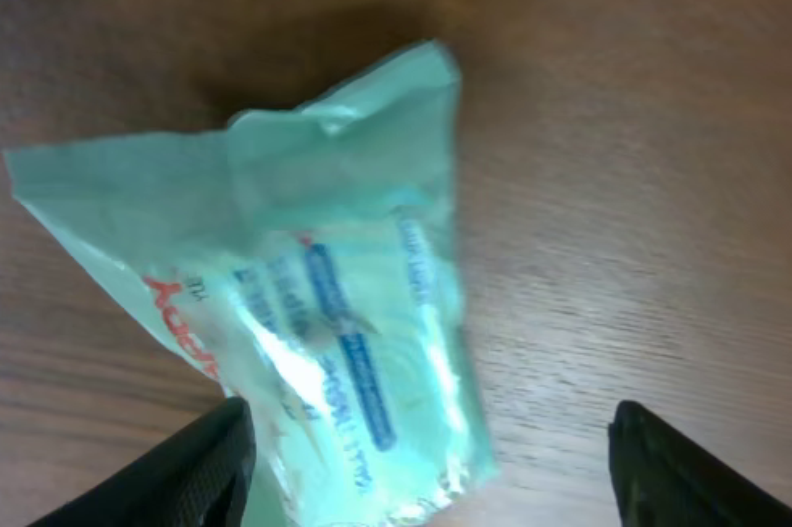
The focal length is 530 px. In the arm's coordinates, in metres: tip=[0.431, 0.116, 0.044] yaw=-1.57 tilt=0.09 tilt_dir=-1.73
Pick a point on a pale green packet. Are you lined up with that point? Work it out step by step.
Pale green packet: at (260, 229)
Going straight down, the gripper lands at: (413, 280)
Error right in the picture: about -0.032 m
Error up in the picture: about 0.029 m
Picture right, in the arm's axes = (cos(yaw), sin(yaw)) = (cos(-1.57), sin(-1.57)) = (0.001, -1.000)
Picture up, in the arm's axes = (-sin(yaw), cos(yaw)) = (1.000, 0.001)
Move = error right * picture right + error up * picture up = -0.032 * (0.001, -1.000) + 0.029 * (1.000, 0.001) = (0.029, 0.032) m
New position = tip + move = (0.431, 0.116) + (0.029, 0.032) = (0.460, 0.148) m
Distance to move = sqrt(0.029^2 + 0.032^2) = 0.043 m
Lined up (within 0.02 m)? 0.043 >= 0.02, so no
